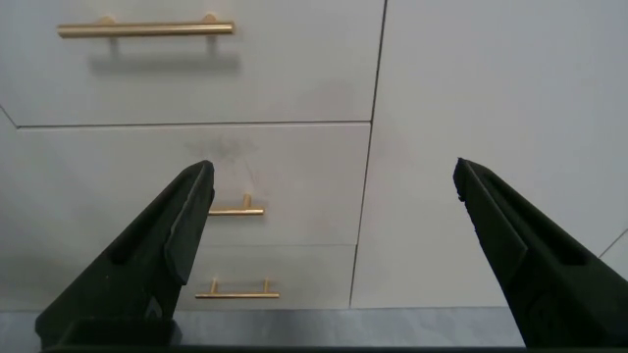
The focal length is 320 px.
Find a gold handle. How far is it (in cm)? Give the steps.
Position in the image: (105, 28)
Edges: (57, 28), (233, 25)
Size in pixels = √((233 − 57)² + (28 − 25)²) = 176 px
Real size ≈ 13.8 cm
Distance from the camera = focal length × real size ÷ size in pixels = 320 × 13.8 ÷ 176 = 25.1 cm
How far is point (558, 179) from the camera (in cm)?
40.6
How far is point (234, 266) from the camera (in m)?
0.538
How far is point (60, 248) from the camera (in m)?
0.511
